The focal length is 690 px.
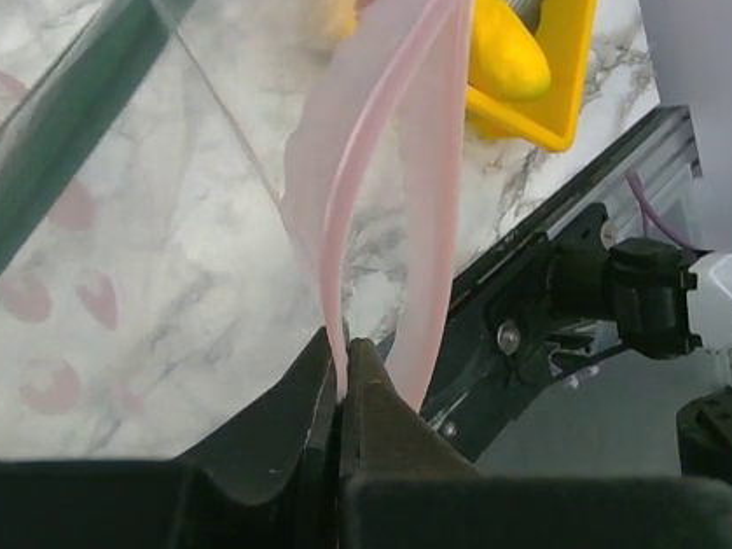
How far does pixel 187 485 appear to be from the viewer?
38 mm

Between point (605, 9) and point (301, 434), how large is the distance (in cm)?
69.6

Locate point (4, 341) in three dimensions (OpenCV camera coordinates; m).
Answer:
(-0.180, 0.033, 0.340)

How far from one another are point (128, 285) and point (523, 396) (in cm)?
37.9

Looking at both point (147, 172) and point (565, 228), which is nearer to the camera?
point (147, 172)

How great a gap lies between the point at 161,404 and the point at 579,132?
0.469 metres

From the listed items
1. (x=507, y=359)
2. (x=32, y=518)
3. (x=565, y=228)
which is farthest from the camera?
(x=565, y=228)

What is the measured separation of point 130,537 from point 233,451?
0.166 feet

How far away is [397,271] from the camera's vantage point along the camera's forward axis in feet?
1.677

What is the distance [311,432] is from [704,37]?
2.573 feet

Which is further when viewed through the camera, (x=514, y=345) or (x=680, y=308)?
(x=514, y=345)

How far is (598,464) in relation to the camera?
0.712 meters

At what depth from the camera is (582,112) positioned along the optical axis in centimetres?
66.1

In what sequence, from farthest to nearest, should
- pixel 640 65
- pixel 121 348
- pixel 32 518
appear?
pixel 640 65
pixel 121 348
pixel 32 518

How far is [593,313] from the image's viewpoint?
595mm

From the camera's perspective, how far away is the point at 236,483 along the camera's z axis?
0.228 ft

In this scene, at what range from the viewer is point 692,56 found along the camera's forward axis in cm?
74.3

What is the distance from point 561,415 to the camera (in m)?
0.663

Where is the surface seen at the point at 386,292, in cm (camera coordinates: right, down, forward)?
(1.6, 1.3, 50.7)

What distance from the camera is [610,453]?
2.386 feet

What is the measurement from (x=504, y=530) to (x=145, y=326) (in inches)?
14.96

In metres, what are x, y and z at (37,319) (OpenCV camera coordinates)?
(-0.168, 0.023, 0.349)
